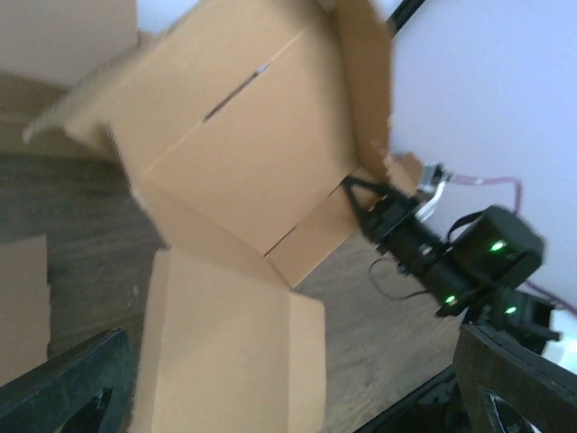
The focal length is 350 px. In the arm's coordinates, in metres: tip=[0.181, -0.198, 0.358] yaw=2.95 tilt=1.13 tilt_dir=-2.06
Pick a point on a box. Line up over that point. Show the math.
Box: pixel (237, 122)
Spot straight below the gripper: (107, 432)
Error right in the picture ≈ 0.012 m
Error up in the picture ≈ 0.207 m
Picture right, in the arm's axes = (cos(yaw), sin(yaw)) = (cos(2.95), sin(2.95)) = (-0.982, 0.190)
Picture up, in the arm's axes = (-sin(yaw), cos(yaw)) = (-0.190, -0.982)
Move = error right × picture right + error up × picture up = 0.012 × (-0.982, 0.190) + 0.207 × (-0.190, -0.982) = (-0.051, -0.201) m
New position = tip + move = (0.181, -0.198) + (-0.051, -0.201) = (0.130, -0.399) m
Length of the move = √((-0.051)² + (-0.201)²) = 0.207 m
Lined up before moving (within 0.02 m)? 0.207 ≥ 0.02, so no
